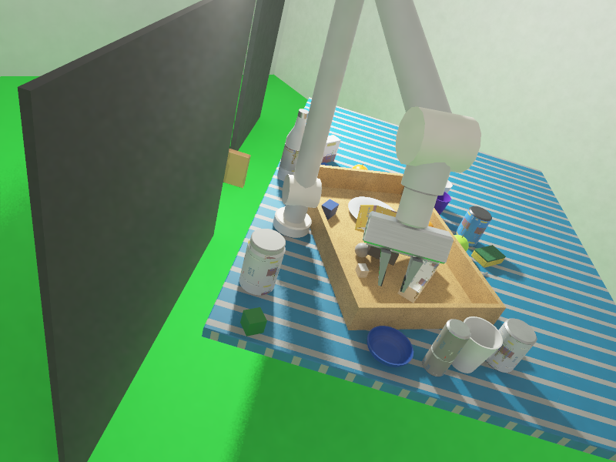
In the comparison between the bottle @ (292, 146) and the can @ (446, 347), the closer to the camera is the can.
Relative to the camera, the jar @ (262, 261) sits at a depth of one hundred centimetres.
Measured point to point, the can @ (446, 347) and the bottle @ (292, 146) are seventy-five centimetres apart.
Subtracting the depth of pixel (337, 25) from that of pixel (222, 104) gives ninety centimetres.
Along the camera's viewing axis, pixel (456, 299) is one hundred twenty-four centimetres out.
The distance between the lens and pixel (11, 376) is one hundred seventy-four centimetres.
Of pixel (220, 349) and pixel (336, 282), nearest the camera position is pixel (336, 282).
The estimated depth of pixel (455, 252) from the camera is one hundred thirty-two centimetres.
